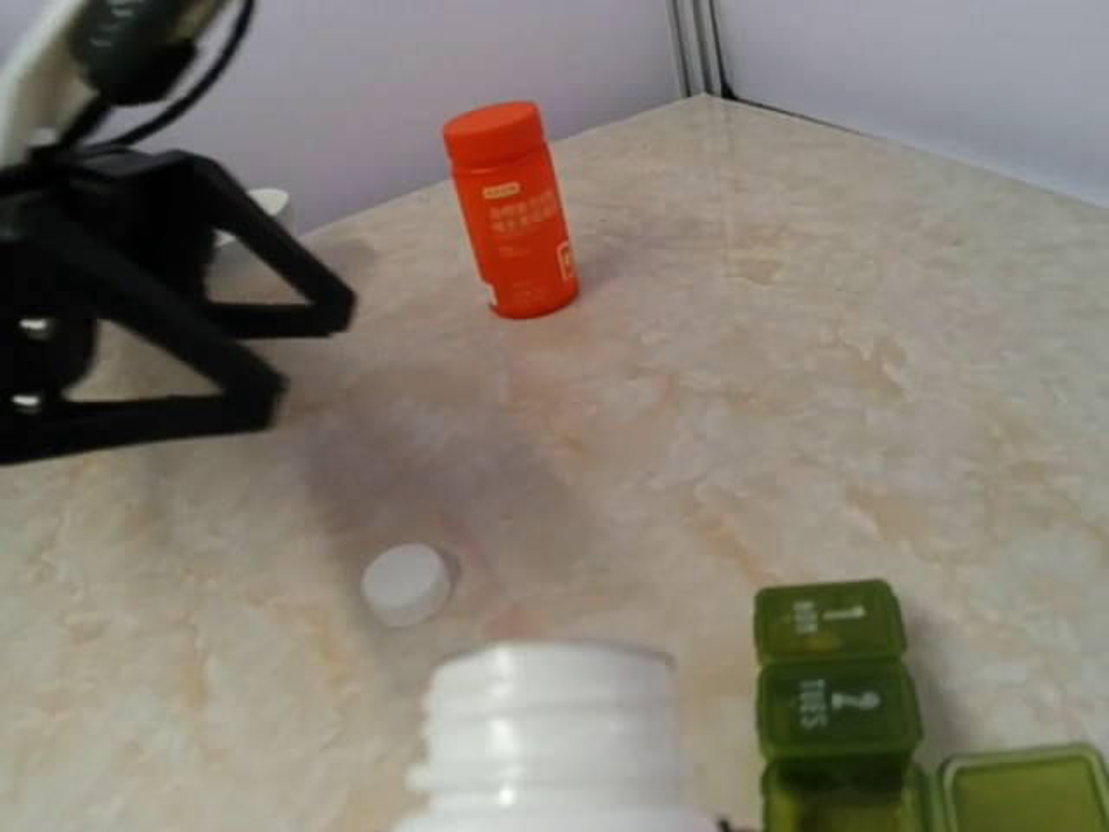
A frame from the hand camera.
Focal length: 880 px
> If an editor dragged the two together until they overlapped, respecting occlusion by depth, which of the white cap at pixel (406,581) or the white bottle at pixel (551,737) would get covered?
the white cap
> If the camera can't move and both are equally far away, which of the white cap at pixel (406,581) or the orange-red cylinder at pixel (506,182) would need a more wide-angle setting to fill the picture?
the orange-red cylinder
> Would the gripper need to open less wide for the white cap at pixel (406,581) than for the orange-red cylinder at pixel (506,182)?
yes
